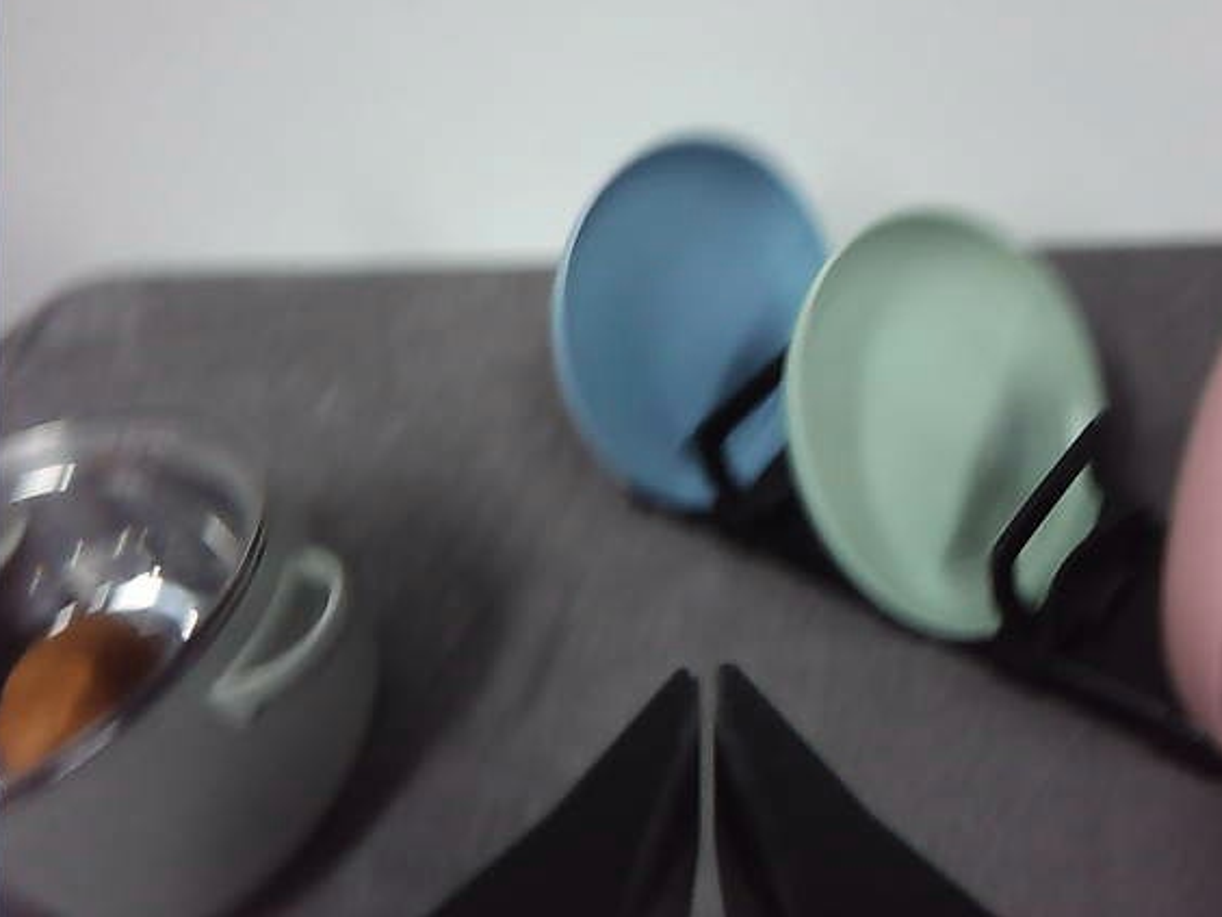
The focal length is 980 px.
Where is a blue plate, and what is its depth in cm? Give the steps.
Location: (692, 261)
Edge pixels: (598, 459), (745, 149)
Span in pixels = √((745 − 598)² + (459 − 149)²) = 343 px
Real span ≈ 18.5 cm
Distance from the camera = focal length × real span ÷ span in pixels = 980 × 18.5 ÷ 343 = 52.9 cm
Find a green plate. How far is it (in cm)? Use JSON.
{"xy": [941, 365], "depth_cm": 47.5}
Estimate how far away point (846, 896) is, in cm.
7.5
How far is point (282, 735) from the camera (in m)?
0.405
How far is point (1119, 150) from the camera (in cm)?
66.5
